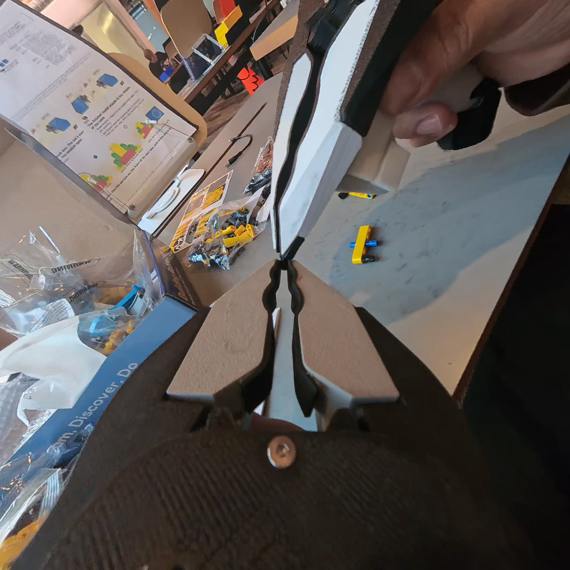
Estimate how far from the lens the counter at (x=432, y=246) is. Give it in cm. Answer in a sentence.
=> Looking through the camera, the counter at (x=432, y=246) is about 17.8 centimetres away.
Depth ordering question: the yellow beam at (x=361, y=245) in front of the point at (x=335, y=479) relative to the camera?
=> no
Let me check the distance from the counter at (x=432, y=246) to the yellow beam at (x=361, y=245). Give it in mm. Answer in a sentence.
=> A string stretched from the counter at (x=432, y=246) to the yellow beam at (x=361, y=245) would measure 51 millimetres.
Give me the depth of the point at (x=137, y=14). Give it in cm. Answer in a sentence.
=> The point at (x=137, y=14) sits 455.4 centimetres from the camera.
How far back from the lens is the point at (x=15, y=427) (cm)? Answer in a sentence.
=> The camera is separated from the point at (x=15, y=427) by 31.0 centimetres.
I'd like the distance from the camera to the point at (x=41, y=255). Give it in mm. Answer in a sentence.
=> Along the camera's viewing axis, the point at (x=41, y=255) is 370 millimetres out.
